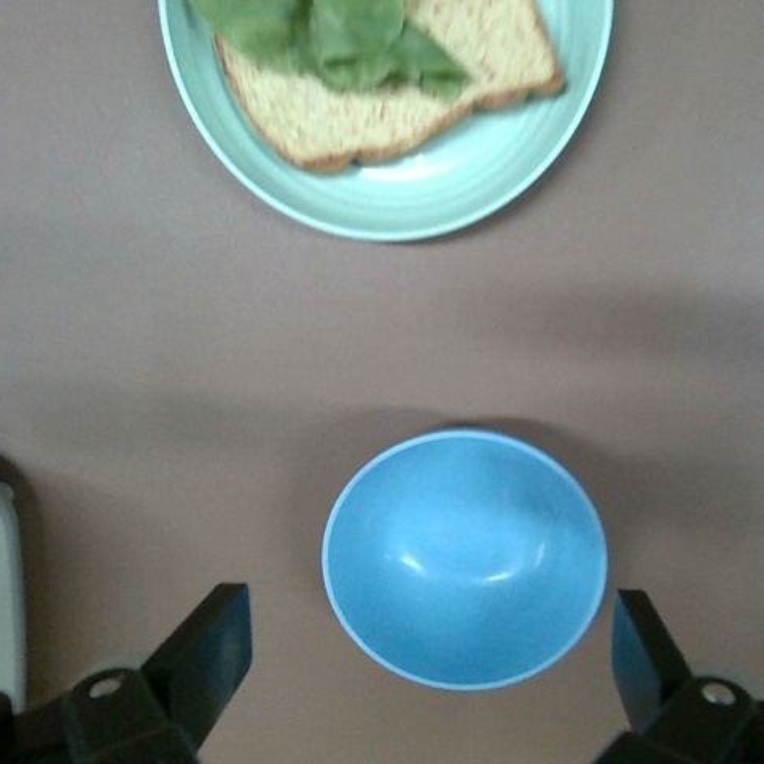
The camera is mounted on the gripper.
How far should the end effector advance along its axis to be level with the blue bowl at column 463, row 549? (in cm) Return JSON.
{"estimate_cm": 17.3}

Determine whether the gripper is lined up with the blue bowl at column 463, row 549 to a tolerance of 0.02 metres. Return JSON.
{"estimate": false}

